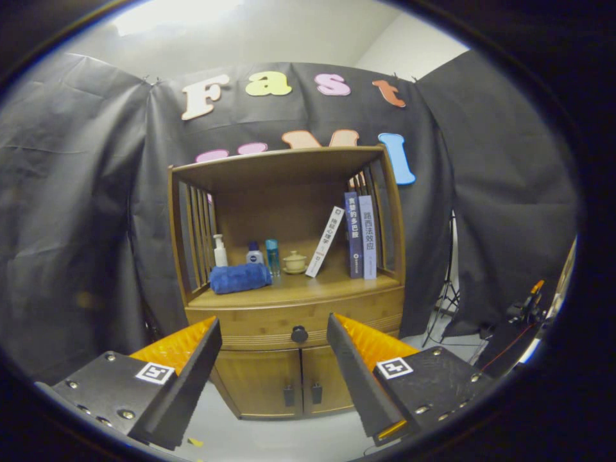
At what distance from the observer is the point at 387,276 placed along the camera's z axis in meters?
0.556

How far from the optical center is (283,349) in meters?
0.437

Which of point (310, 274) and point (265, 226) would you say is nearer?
point (310, 274)

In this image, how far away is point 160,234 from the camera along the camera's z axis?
0.694m

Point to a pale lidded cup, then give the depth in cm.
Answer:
[295, 261], 70.2 cm

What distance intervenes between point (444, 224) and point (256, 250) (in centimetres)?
97.6

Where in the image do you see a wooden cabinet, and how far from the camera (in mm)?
[289, 302], 455 mm

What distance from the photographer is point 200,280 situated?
1.743 ft

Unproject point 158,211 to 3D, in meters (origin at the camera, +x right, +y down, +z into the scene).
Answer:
(-0.598, -0.100, 0.696)

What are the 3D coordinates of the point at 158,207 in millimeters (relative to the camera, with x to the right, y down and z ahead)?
(-600, -119, 697)

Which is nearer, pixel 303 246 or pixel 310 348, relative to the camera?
pixel 310 348

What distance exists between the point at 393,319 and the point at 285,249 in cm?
48.4

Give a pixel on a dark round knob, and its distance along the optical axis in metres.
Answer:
[299,333], 0.425 metres

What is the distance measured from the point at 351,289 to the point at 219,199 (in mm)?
604

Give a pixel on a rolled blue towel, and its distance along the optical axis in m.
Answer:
(240, 278), 0.535 m

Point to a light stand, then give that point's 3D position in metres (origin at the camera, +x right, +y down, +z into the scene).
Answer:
[445,289], at (0.902, 0.399, 1.085)

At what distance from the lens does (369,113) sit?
2.940 feet

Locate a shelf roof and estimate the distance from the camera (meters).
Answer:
(276, 164), 0.525 meters

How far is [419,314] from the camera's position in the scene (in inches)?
39.31

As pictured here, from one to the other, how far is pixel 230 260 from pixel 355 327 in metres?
0.717

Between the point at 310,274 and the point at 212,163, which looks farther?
the point at 310,274

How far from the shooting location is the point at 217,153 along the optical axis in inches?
30.01

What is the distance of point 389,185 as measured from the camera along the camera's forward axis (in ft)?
1.626
